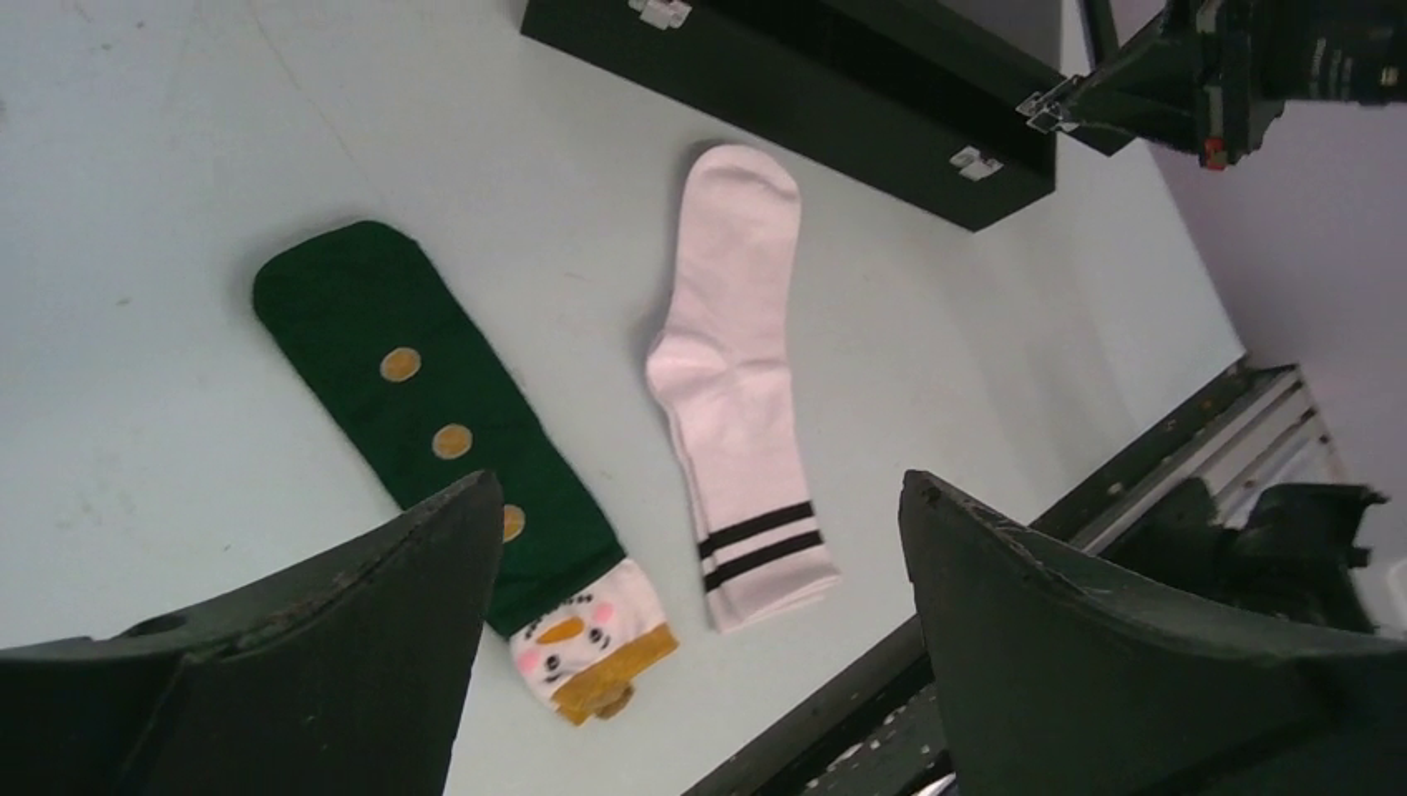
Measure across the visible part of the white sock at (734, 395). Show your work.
Actual size ≈ 28.1 cm
Endpoints: (709, 151), (758, 619)
Size in the image = √((758 - 709)² + (619 - 151)²) = 471 px
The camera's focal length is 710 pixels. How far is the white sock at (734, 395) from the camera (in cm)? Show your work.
Depth = focal length × actual size / size in the image = 710 × 28.1 / 471 = 42.4 cm
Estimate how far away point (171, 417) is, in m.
0.31
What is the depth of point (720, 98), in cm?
44.1
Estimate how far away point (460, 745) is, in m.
0.34
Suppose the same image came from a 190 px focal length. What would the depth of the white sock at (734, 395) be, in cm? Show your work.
Depth = focal length × actual size / size in the image = 190 × 28.1 / 471 = 11.3 cm
